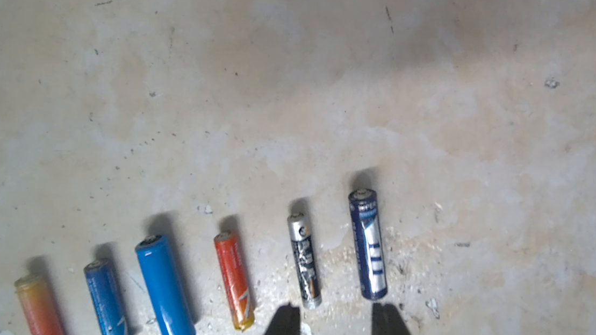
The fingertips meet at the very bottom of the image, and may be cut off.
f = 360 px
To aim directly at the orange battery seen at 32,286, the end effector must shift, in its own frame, down.
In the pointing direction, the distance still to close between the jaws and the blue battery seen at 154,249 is 0.057 metres.
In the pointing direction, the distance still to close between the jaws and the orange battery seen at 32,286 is 0.050 metres.
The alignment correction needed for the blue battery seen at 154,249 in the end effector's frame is 0.075 metres to the left and 0.031 metres down.
